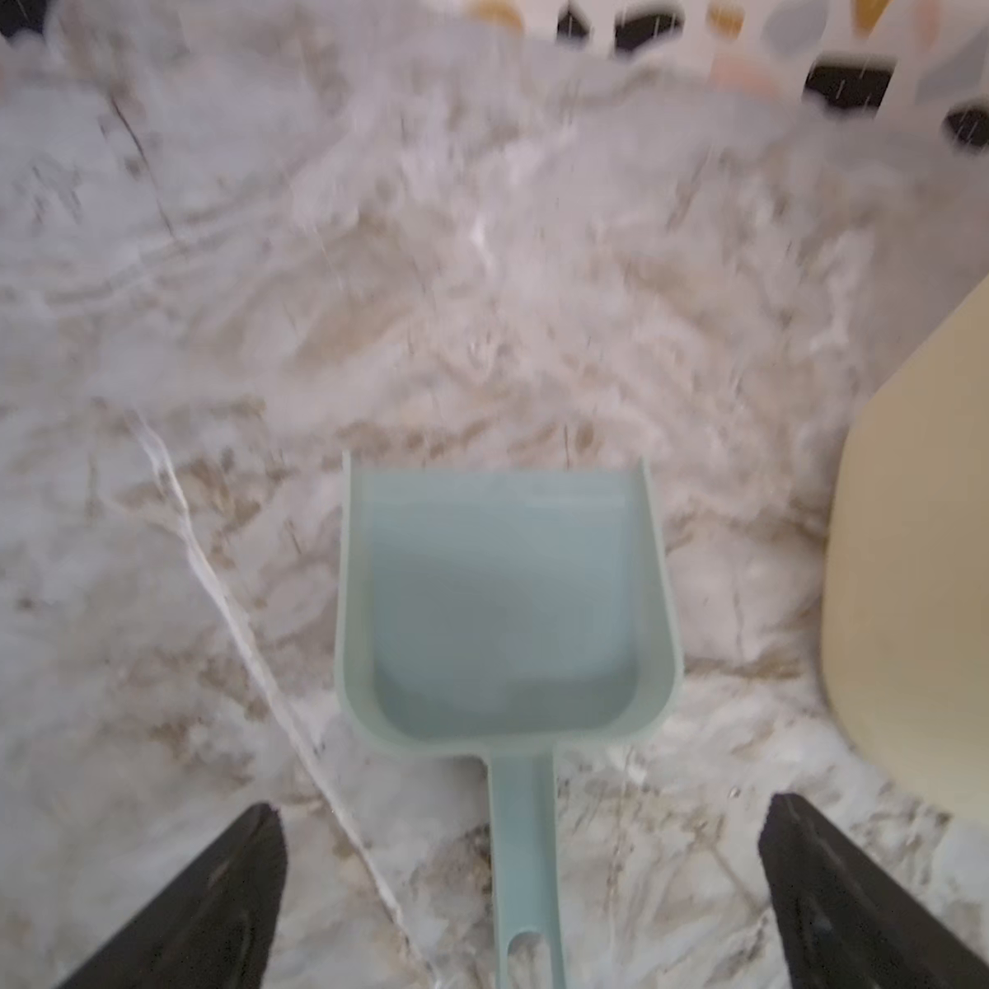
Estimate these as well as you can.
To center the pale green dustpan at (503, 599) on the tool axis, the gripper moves 0.005 metres left and 0.039 metres down.
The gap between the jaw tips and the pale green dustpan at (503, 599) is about 0.131 metres.
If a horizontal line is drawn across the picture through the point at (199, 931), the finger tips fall above it.
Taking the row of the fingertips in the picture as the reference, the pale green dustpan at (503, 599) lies above it.
